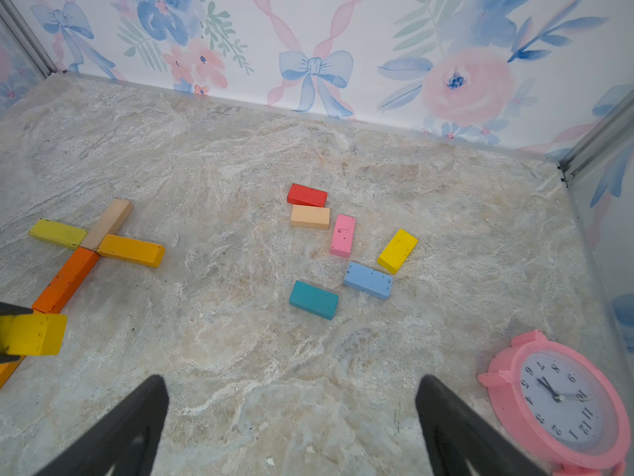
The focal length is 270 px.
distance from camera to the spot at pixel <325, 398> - 30.6 centimetres.
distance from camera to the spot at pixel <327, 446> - 28.4 centimetres.
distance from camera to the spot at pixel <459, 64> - 47.3 centimetres.
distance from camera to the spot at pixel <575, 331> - 37.1 centimetres.
